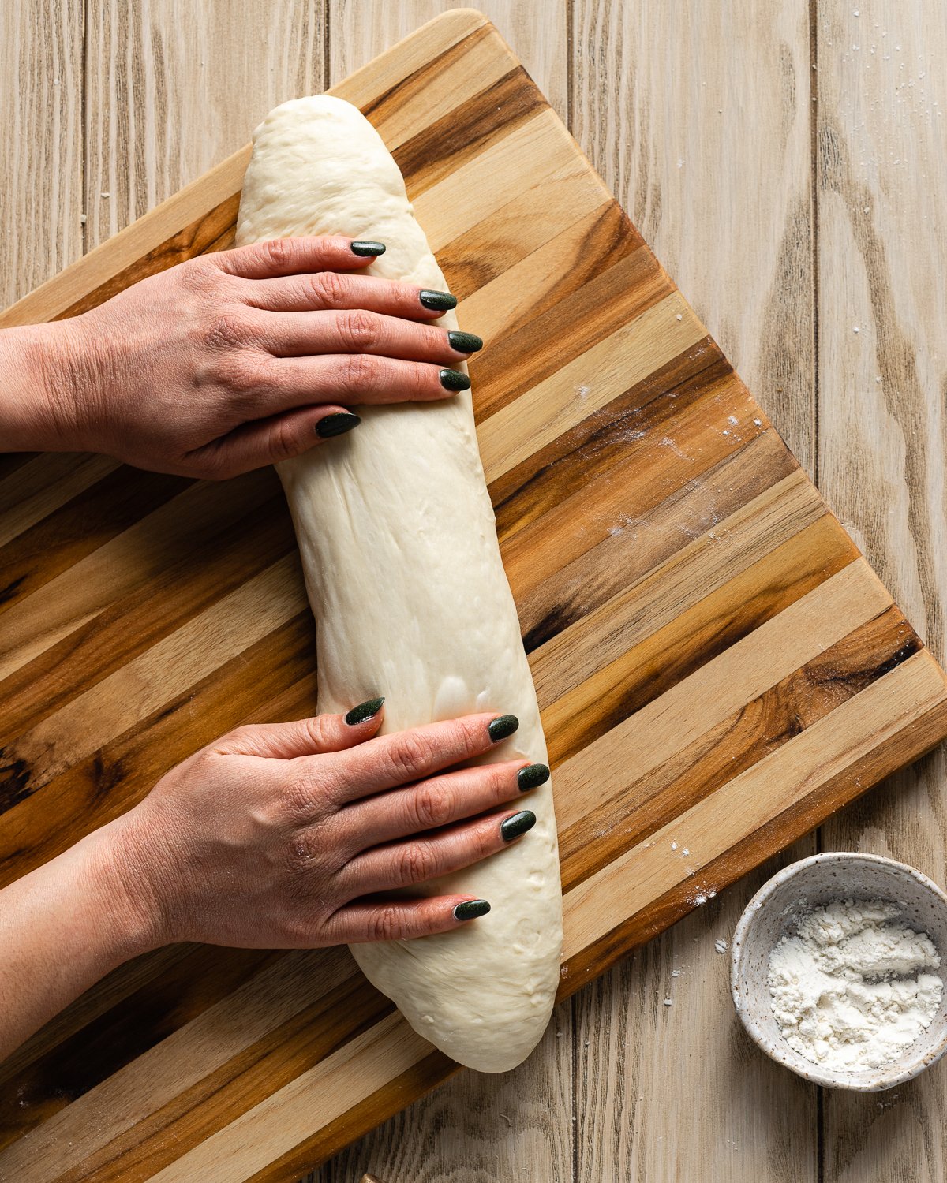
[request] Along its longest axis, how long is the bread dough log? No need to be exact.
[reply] 39 cm.
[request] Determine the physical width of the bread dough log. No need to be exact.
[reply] 7 cm.
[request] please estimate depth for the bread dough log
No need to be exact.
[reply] 56 cm.
